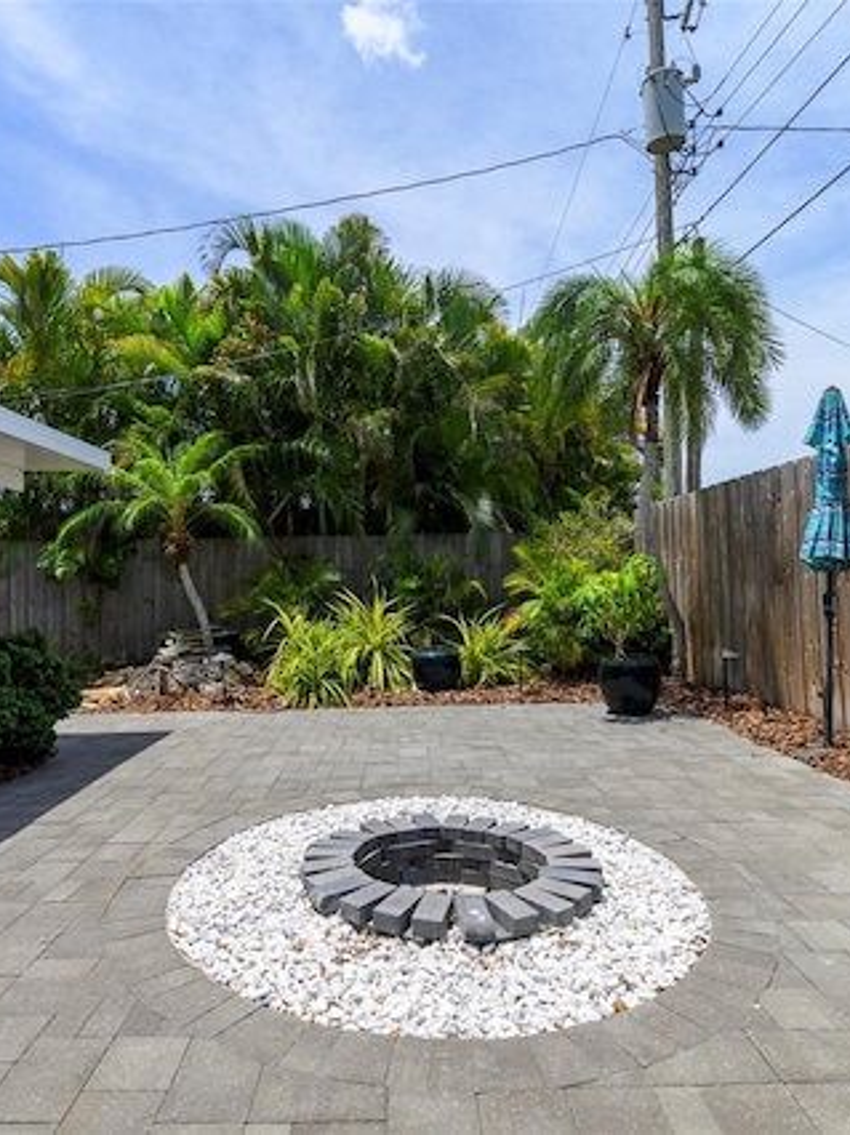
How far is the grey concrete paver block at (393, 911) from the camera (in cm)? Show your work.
Edge pixels: (406, 886), (384, 934)
Actual span ~ 18.2 cm
Span in the image = sqrt((406 - 384)**2 + (934 - 886)**2) = 53 px
Focal length ~ 780 px
Distance = focal length * actual span / span in the image = 780 * 18.2 / 53 = 267.8 cm
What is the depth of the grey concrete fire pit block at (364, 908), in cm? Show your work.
Edge pixels: (383, 883), (351, 925)
Actual span ~ 18.3 cm
Span in the image = sqrt((383 - 351)**2 + (925 - 883)**2) = 53 px
Distance = focal length * actual span / span in the image = 780 * 18.3 / 53 = 269.3 cm
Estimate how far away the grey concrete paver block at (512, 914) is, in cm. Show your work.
Edge pixels: (487, 894), (537, 931)
Actual span ~ 21.2 cm
Span in the image = sqrt((537 - 487)**2 + (931 - 894)**2) = 62 px
Distance = focal length * actual span / span in the image = 780 * 21.2 / 62 = 266.7 cm
